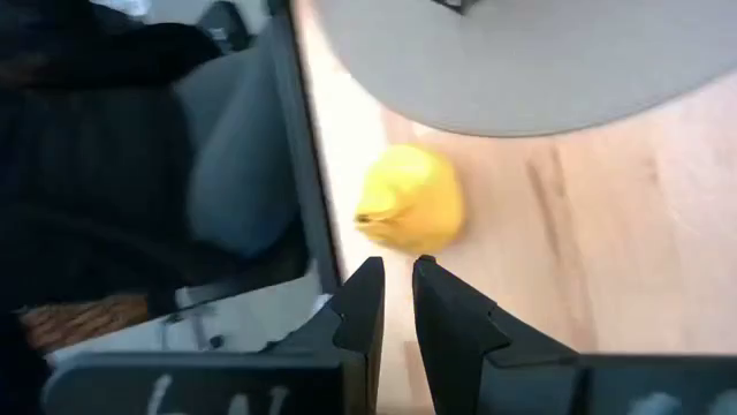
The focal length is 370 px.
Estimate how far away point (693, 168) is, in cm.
19.6
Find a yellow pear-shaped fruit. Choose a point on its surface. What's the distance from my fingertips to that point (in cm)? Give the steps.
Where the fingertips would meet: pixel (403, 269), depth ≈ 10.9 cm
Yellow pear-shaped fruit: pixel (410, 214), depth ≈ 22.2 cm
Ahead = object depth − fingertip depth = 22.2 − 10.9 = 11.3 cm
Right of the fingertips ≈ 1.5 cm
Down from the fingertips ≈ -1.3 cm
Straight-line distance = √(ahead² + right² + down²) = √(11.3² + 1.5² + (-1.3)²) = 11.5 cm
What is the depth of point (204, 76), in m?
0.62
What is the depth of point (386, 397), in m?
0.31
